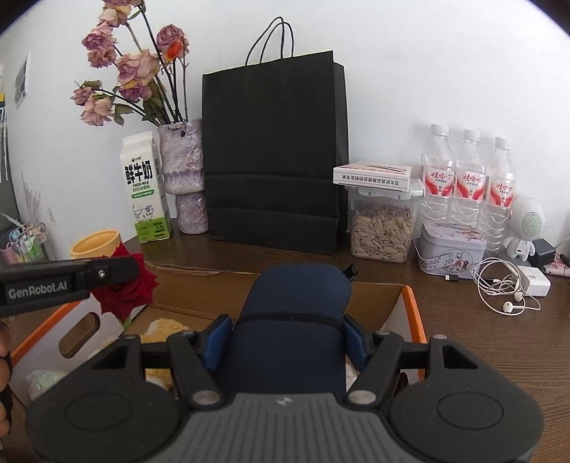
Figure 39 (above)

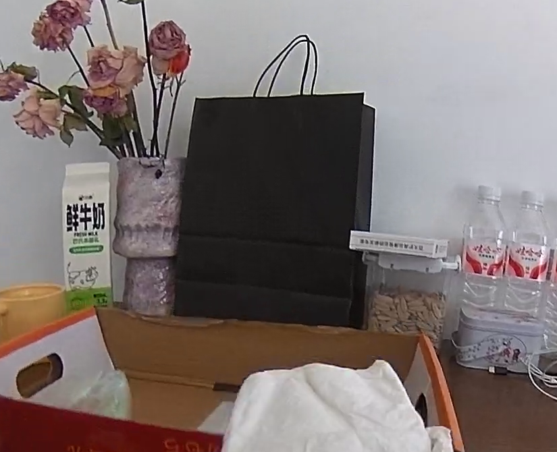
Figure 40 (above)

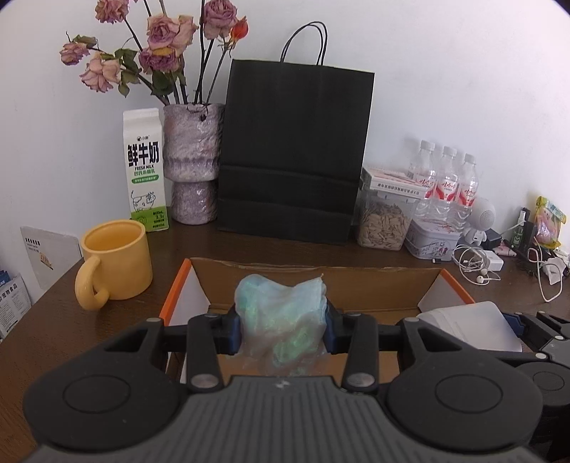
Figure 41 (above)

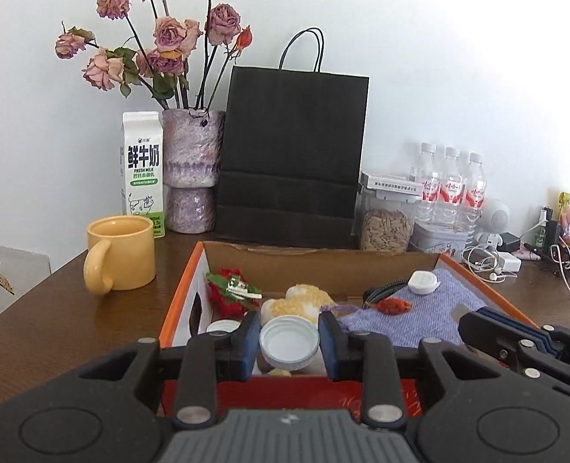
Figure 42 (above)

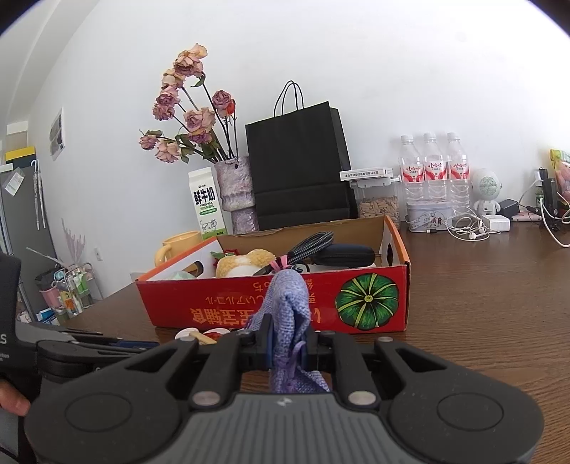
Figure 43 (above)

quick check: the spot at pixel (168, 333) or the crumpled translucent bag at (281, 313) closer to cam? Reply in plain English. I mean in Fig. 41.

The spot at pixel (168, 333) sits closer.

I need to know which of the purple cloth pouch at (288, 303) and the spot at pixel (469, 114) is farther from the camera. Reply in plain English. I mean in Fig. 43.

The spot at pixel (469, 114), by depth.

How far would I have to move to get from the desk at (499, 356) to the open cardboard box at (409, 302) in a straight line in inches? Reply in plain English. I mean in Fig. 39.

It comes to 6.0 in.

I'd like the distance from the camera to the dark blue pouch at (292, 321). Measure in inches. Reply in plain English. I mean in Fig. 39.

4.9 in, roughly.

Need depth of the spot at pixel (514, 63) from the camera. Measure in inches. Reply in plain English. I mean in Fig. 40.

I'd estimate 25.9 in.

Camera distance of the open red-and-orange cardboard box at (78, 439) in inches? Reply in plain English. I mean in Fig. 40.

Estimated at 9.5 in.

